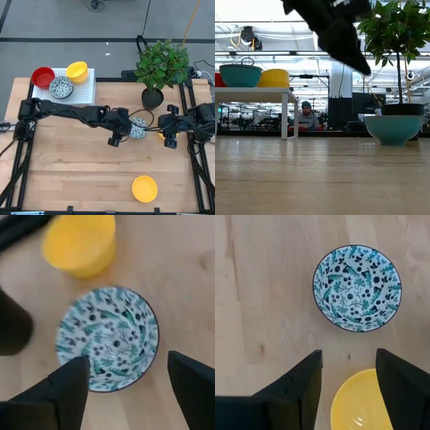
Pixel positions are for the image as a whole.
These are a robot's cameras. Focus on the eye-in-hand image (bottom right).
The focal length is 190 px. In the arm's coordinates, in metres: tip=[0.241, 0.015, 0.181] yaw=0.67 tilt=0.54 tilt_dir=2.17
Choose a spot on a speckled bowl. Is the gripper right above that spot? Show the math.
Speckled bowl: pixel (357, 288)
Where the gripper would land: (330, 358)
Offset right in the picture ~ 0.040 m
Offset up in the picture ~ 0.107 m
Picture right, in the arm's axes = (cos(yaw), sin(yaw)) = (cos(0.67), sin(0.67)) = (0.784, 0.621)
Picture up, in the arm's axes = (-sin(yaw), cos(yaw)) = (-0.621, 0.784)
Move = offset right * picture right + offset up * picture up = 0.040 * (0.784, 0.621) + 0.107 * (-0.621, 0.784) = (-0.035, 0.109) m
New position = tip + move = (0.241, 0.015) + (-0.035, 0.109) = (0.206, 0.124) m
Length of the move = sqrt((-0.035)**2 + 0.109**2) = 0.114 m
Lined up (within 0.02 m)? 0.114 >= 0.02, so no
